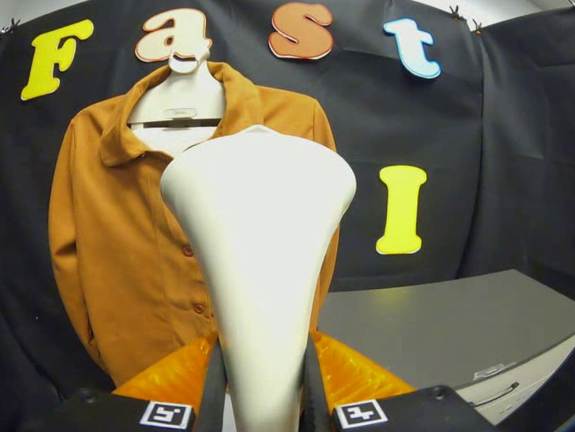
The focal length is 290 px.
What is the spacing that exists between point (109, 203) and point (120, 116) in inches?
5.23

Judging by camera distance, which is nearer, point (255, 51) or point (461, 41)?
point (255, 51)

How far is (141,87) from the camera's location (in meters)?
0.33

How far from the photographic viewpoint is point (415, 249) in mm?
939

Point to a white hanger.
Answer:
[179, 107]

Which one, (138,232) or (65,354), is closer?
(138,232)

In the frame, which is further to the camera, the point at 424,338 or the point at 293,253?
the point at 424,338

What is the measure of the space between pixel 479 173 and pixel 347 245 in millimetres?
608

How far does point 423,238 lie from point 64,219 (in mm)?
996

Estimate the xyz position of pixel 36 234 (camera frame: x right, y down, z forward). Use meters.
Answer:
(-0.791, 0.070, 0.669)

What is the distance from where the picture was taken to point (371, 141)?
32.85 inches

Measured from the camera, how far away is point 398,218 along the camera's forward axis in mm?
904

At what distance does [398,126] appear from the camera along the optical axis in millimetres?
838

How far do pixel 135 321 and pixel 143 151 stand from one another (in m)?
0.28

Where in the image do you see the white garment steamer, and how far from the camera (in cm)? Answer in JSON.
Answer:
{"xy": [259, 263], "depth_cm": 11.0}

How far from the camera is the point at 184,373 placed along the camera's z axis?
0.09 m

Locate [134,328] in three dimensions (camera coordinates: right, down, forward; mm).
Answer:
(-225, 195, 362)

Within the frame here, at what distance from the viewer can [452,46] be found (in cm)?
80.1

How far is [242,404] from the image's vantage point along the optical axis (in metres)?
0.10
